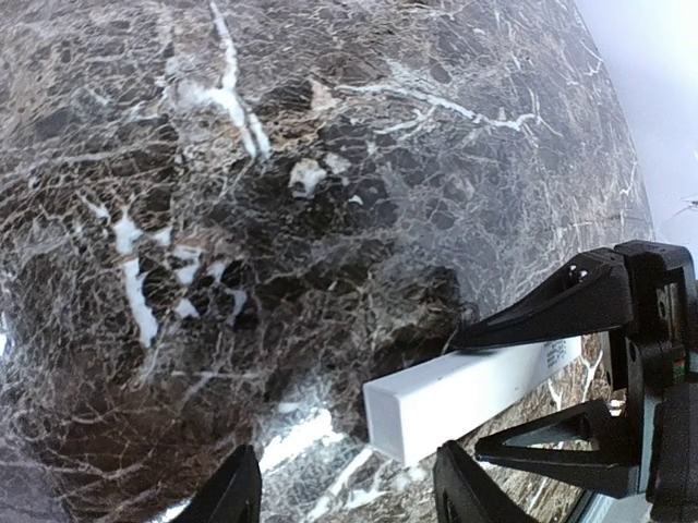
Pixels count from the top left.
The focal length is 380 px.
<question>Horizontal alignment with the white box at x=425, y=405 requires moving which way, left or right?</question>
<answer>right</answer>
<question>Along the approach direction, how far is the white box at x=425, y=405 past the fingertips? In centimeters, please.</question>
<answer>2.9</answer>
